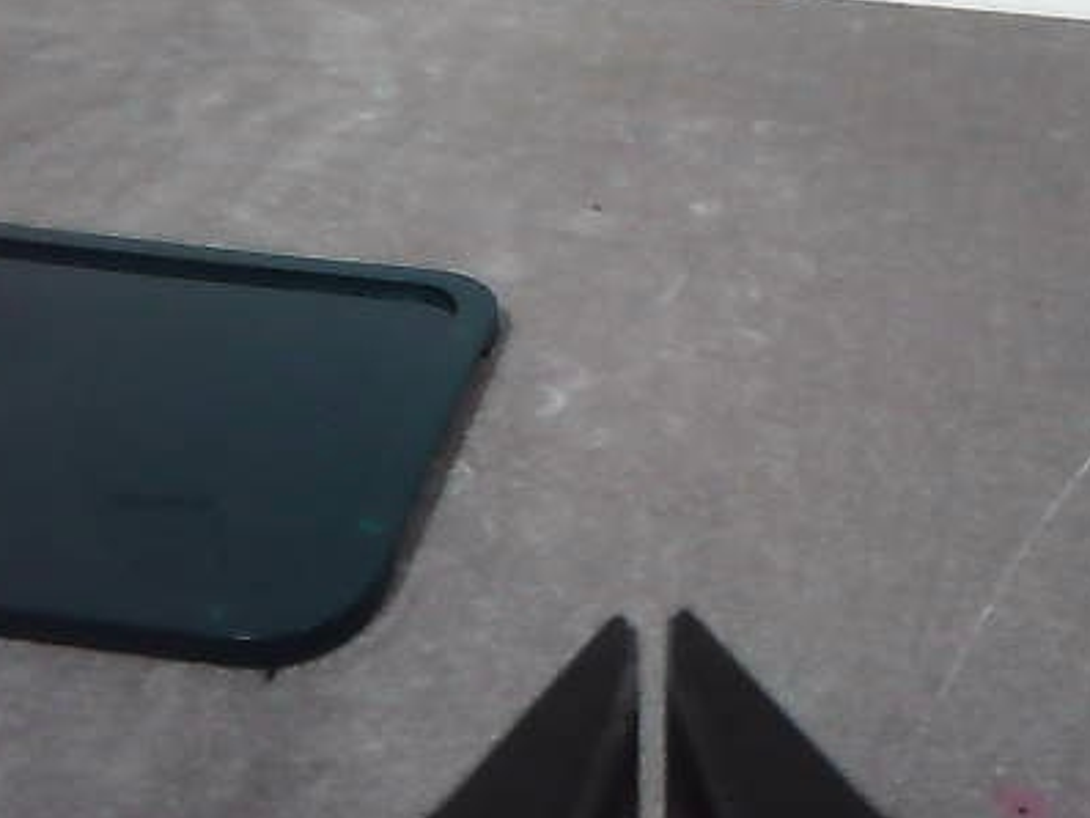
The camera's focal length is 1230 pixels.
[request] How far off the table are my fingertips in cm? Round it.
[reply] About 12 cm.
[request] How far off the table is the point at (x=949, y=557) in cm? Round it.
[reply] About 0 cm.
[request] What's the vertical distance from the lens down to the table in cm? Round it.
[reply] About 21 cm.
